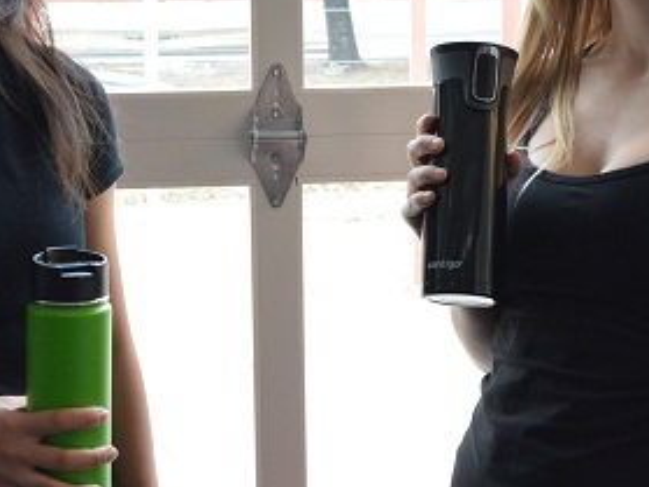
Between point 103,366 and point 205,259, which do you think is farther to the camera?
point 205,259

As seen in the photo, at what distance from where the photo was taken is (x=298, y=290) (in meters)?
1.93

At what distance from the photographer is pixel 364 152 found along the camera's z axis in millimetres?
1932

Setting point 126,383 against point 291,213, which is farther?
point 291,213

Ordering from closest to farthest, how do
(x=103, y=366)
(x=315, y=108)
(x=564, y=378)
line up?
(x=103, y=366), (x=564, y=378), (x=315, y=108)

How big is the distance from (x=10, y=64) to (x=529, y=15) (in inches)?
22.6

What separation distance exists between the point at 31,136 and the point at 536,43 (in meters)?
0.57

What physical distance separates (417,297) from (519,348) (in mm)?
642

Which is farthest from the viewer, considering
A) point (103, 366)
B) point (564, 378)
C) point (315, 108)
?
point (315, 108)

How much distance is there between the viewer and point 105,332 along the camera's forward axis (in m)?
1.16

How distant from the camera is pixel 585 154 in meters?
1.47

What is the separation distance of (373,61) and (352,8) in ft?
0.25

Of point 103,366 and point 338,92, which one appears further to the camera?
point 338,92

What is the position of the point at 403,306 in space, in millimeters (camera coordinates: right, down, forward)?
(109, 87, 2061)

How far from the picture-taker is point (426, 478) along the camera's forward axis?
2.09 meters

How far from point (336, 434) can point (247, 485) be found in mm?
137

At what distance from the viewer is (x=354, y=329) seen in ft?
6.67

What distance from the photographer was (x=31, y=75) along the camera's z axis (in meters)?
1.41

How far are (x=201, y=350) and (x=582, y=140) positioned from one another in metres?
0.72

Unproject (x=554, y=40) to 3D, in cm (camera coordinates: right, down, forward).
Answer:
(25, -22, 162)

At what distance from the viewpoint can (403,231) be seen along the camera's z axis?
203 centimetres

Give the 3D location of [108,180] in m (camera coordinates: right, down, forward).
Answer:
(-0.22, -0.06, 1.48)

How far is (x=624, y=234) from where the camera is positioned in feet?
4.41
